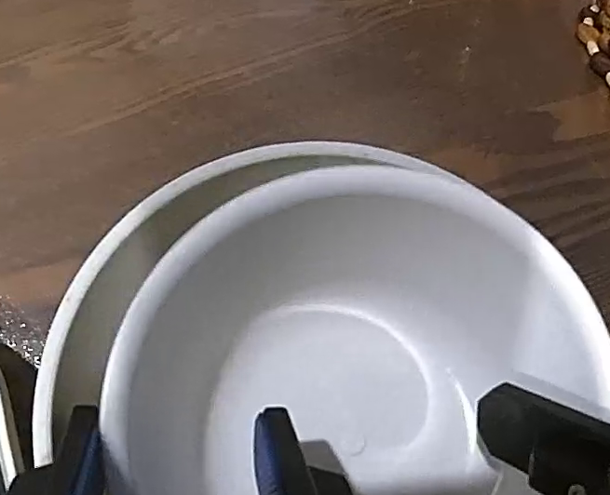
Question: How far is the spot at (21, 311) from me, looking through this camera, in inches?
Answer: About 6.9 in.

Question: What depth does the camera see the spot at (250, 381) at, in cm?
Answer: 13.7 cm, roughly.

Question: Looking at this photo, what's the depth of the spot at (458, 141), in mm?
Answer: About 244 mm from the camera.

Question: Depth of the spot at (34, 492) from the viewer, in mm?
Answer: Around 81 mm.

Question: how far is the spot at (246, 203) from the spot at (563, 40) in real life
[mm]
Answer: Best guess: 274 mm.

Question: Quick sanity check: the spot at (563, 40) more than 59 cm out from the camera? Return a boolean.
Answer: False

